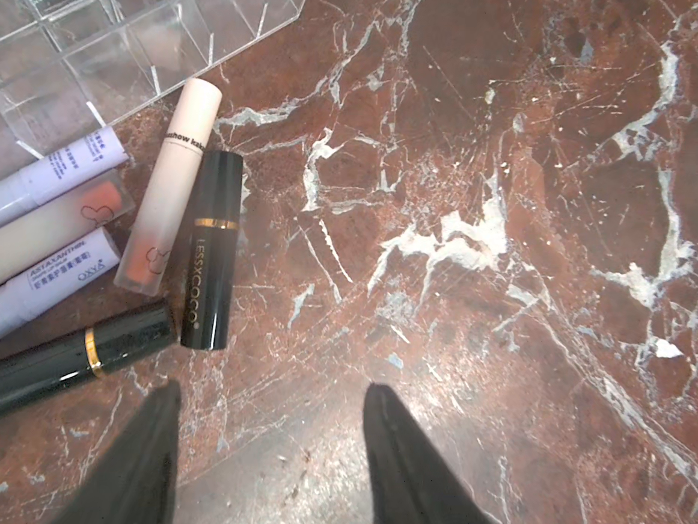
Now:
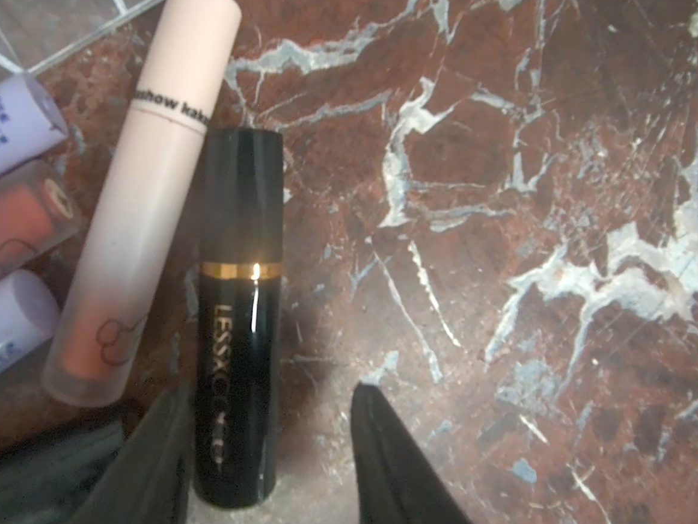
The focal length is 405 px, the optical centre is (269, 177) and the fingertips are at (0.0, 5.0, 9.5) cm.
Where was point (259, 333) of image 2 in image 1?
[228, 256]
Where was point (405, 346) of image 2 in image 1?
[319, 281]
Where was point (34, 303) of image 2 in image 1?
[111, 243]
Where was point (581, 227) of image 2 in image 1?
[424, 213]
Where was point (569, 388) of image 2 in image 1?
[421, 310]
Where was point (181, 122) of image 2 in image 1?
[191, 148]
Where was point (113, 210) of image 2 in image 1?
[154, 193]
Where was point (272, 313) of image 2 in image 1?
[232, 248]
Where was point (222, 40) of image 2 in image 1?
[212, 108]
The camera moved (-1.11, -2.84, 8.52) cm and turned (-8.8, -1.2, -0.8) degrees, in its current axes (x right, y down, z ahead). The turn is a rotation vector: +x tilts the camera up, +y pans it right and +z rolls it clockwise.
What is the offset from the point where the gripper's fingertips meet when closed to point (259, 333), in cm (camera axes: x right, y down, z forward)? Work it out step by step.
In image 1: (228, 256)
Lens distortion: small
Without the rotation = (228, 256) rotated by (8.8, 1.2, 0.8) degrees = (237, 192)
Shift in y = 192 − 333 = -141 px
Pixels from centre = 192 − 177 = 15 px
Depth = (focal length × move down − pixels from centre × move ahead) / shift = (405 × (-2.84) − 15 × 8.52) / (-141) = (-1150.2 − 127.8) / (-141) = -1278 / (-141) = 9.1 cm
Right of the camera ≈ -0.2 cm
Down from the camera ≈ 3.3 cm
Offset = (right, down, depth) − fingertips = (-0.2, 3.3, 9.1) − (0.0, 5.0, 9.5) = (-0.2, -1.7, -0.4) cm
If I closed now, would that point be between the fingertips? maybe
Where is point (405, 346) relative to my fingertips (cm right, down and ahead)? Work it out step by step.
In image 1: (319, 281)
Lens distortion: small
Without the rotation = (319, 281) rotated by (8.8, 1.2, 0.8) degrees = (325, 218)
Shift in y = 218 − 346 = -128 px
Pixels from centre = 218 − 177 = 41 px
Depth = (focal length × move down − pixels from centre × move ahead) / shift = (405 × (-2.84) − 41 × 8.52) / (-128) = (-1150.2 − 349.32) / (-128) = -1499.52 / (-128) = 11.7 cm
Right of the camera ≈ 3.9 cm
Down from the camera ≈ 4.6 cm
Offset = (right, down, depth) − fingertips = (3.9, 4.6, 11.7) − (0.0, 5.0, 9.5) = (3.9, -0.4, 2.2) cm
If I closed now, would that point be between the fingertips? no
